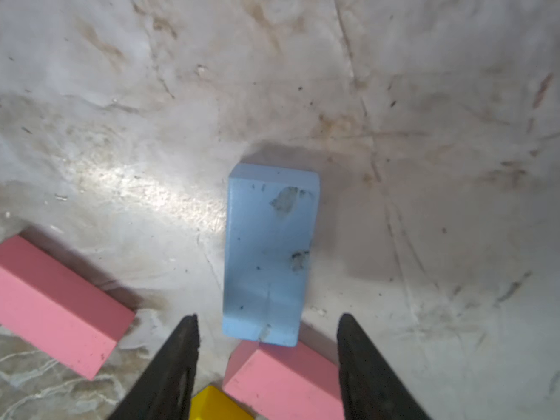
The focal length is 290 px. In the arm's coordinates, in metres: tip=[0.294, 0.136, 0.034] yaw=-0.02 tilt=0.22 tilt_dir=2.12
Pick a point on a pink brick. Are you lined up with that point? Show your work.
Pink brick: at (32, 295)
Going straight down, the gripper lands at: (273, 313)
Gap right in the picture ≈ -0.097 m
Gap up in the picture ≈ -0.003 m
Picture right, in the arm's axes = (cos(yaw), sin(yaw)) = (cos(-0.02), sin(-0.02)) = (1.000, -0.020)
Picture up, in the arm's axes = (-sin(yaw), cos(yaw)) = (0.020, 1.000)
Move = gap right × picture right + gap up × picture up = -0.097 × (1.000, -0.020) + (-0.003) × (0.020, 1.000) = (-0.097, -0.001) m
Goal = tip + move = (0.294, 0.136) + (-0.097, -0.001) = (0.197, 0.135) m
Distance to move = √((-0.097)² + (-0.001)²) = 0.097 m
Lined up (within 0.02 m)? 0.097 ≥ 0.02, so no
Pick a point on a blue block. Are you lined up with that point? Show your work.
Blue block: at (273, 194)
Going straight down, the gripper lands at: (273, 313)
Gap right in the picture ≈ -0.001 m
Gap up in the picture ≈ 0.043 m
Picture right, in the arm's axes = (cos(yaw), sin(yaw)) = (cos(-0.02), sin(-0.02)) = (1.000, -0.020)
Picture up, in the arm's axes = (-sin(yaw), cos(yaw)) = (0.020, 1.000)
Move = gap right × picture right + gap up × picture up = -0.001 × (1.000, -0.020) + 0.043 × (0.020, 1.000) = (0.000, 0.043) m
Goal = tip + move = (0.294, 0.136) + (0.000, 0.043) = (0.294, 0.179) m
Distance to move = √(0.000² + 0.043²) = 0.043 m
Lined up (within 0.02 m)? 0.043 ≥ 0.02, so no
